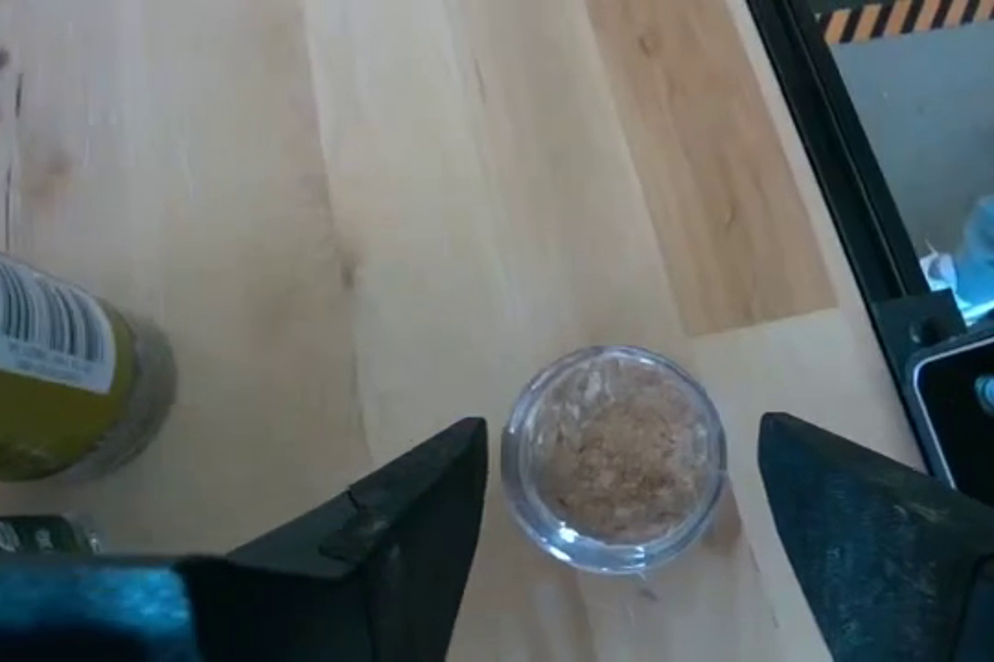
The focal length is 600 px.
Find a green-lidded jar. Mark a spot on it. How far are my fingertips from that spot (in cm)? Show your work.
Where the fingertips would meet: pixel (618, 440), depth ≈ 11.0 cm
Green-lidded jar: pixel (70, 359), depth ≈ 12.4 cm
Forward = object depth − fingertip depth = 12.4 − 11.0 = 1.4 cm
Right of the fingertips ≈ -11.4 cm
Down from the fingertips ≈ -1.4 cm
Straight-line distance = √(forward² + right² + down²) = √(1.4² + (-11.4)² + (-1.4)²) = 11.6 cm
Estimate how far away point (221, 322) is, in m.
0.156
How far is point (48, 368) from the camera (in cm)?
11.9
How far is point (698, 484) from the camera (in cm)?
11.0
